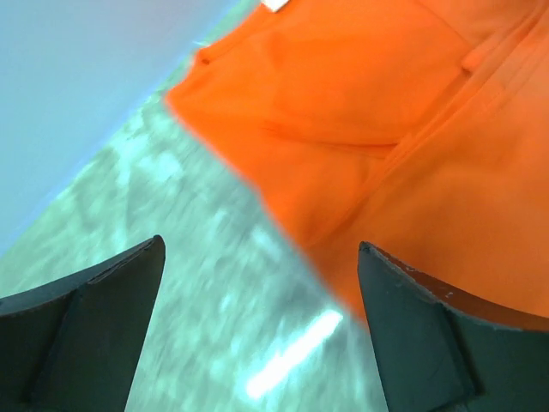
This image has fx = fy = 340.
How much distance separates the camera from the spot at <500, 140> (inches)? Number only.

7.2

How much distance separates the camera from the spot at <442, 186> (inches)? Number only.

7.6

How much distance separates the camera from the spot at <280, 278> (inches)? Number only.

9.2

